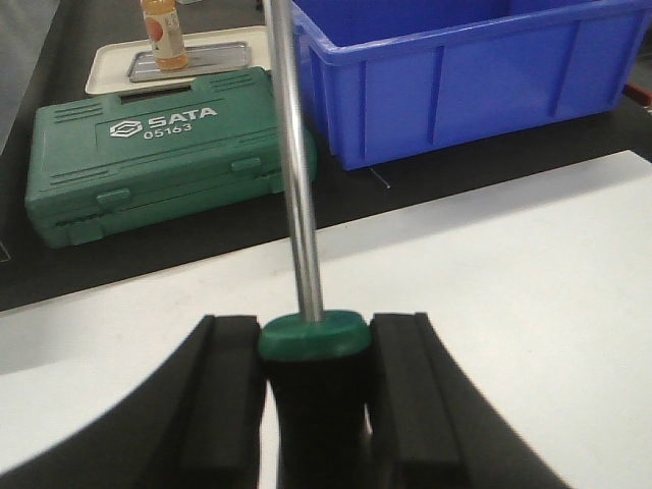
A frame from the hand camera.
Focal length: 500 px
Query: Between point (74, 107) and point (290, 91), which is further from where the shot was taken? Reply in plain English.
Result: Ranking point (290, 91) and point (74, 107) by depth, the farther comes out as point (74, 107).
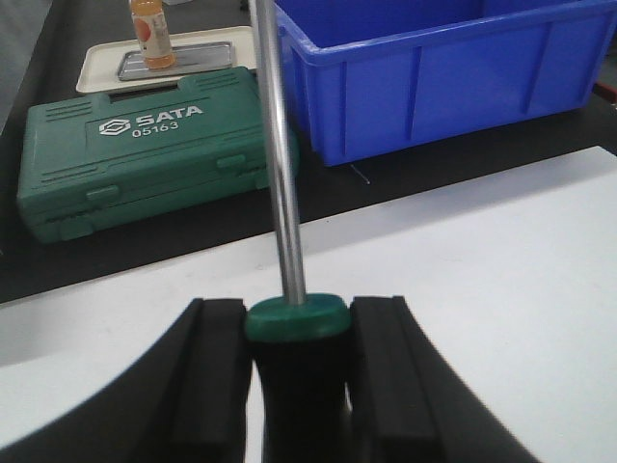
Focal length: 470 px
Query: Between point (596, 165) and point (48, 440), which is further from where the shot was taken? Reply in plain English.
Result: Ranking point (48, 440) and point (596, 165) by depth, the farther comes out as point (596, 165).
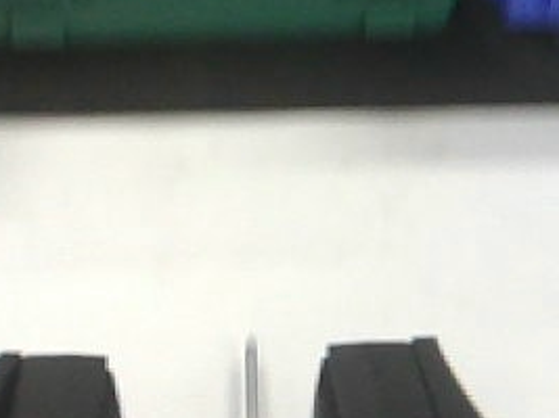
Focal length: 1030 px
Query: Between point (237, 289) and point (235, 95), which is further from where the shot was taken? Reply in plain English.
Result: Ranking point (235, 95) and point (237, 289) by depth, the farther comes out as point (235, 95).
